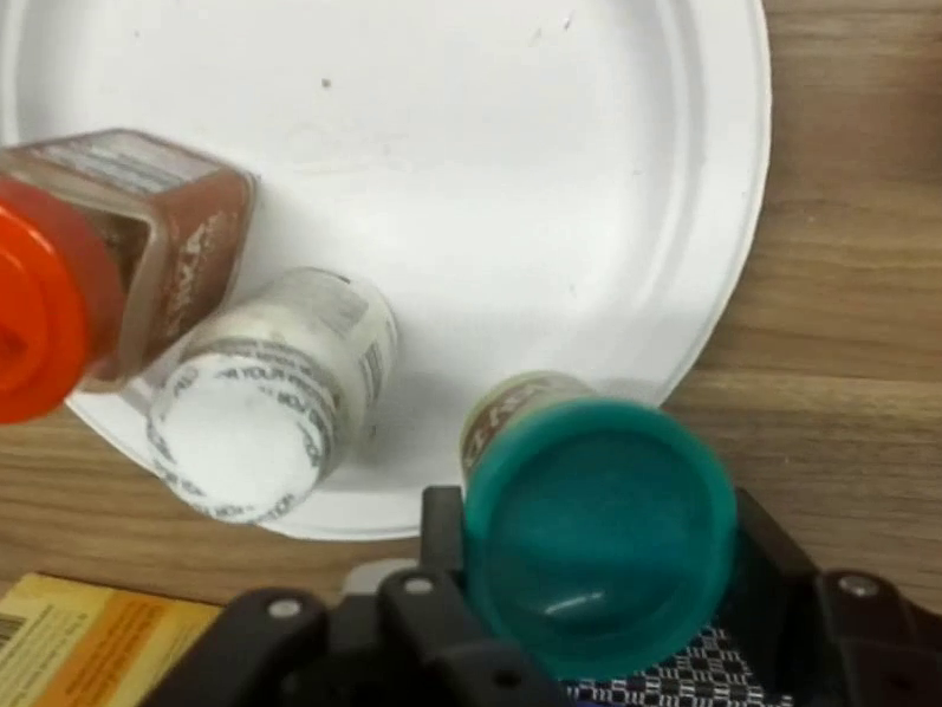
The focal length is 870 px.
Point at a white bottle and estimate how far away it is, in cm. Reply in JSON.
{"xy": [260, 412], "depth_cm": 18.2}
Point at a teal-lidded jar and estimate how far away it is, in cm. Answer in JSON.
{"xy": [601, 494], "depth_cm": 15.7}
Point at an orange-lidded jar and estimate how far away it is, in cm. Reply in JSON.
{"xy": [39, 270], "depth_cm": 15.1}
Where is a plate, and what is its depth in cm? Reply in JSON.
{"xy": [501, 142], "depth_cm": 23.6}
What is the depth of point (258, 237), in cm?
25.4
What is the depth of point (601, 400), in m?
0.15
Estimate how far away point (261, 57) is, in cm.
23.5
